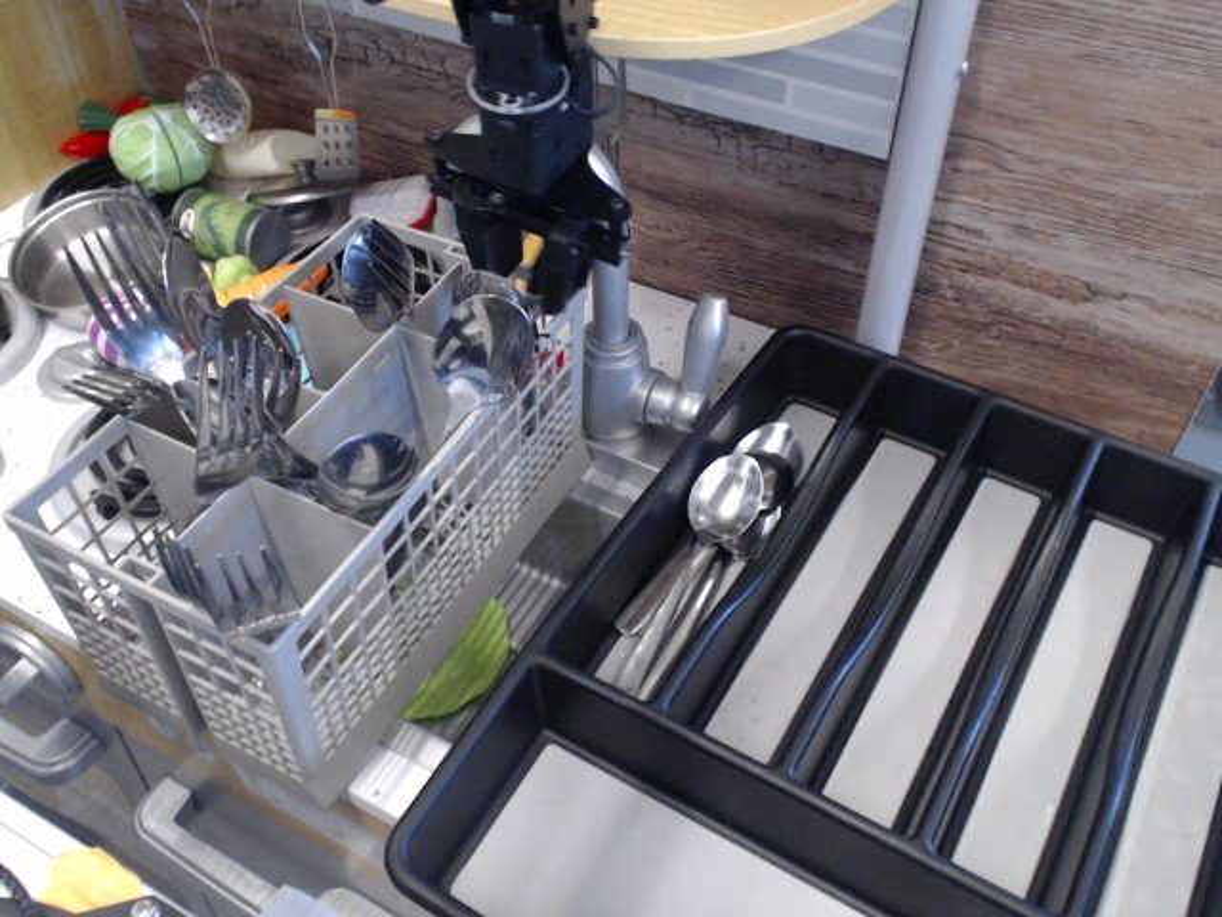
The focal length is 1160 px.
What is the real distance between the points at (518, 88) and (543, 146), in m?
0.028
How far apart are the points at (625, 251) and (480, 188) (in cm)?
7.2
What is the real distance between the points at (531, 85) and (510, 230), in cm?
10.7
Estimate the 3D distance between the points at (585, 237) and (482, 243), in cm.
5.5
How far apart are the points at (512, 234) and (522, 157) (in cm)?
7.7
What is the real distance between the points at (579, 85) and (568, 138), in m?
0.023
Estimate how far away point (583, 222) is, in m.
0.500
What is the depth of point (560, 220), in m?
0.503
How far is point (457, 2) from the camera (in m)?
0.435
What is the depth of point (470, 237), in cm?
52.9
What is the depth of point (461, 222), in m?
0.525
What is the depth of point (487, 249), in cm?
53.7
